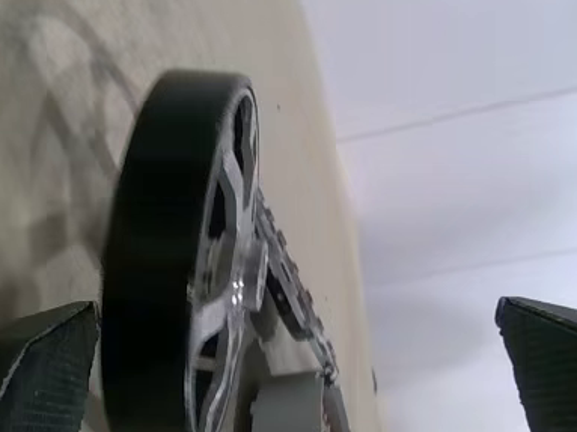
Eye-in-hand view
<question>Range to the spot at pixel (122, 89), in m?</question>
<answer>0.145m.</answer>
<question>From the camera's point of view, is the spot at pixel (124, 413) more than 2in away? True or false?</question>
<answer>True.</answer>
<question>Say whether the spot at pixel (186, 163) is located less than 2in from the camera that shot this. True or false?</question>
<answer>False.</answer>
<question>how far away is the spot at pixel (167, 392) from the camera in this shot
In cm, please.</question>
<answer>8.9cm.</answer>
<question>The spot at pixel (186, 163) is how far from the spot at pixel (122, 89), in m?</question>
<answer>0.062m.</answer>
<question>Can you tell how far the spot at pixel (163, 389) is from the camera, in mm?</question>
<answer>88mm.</answer>
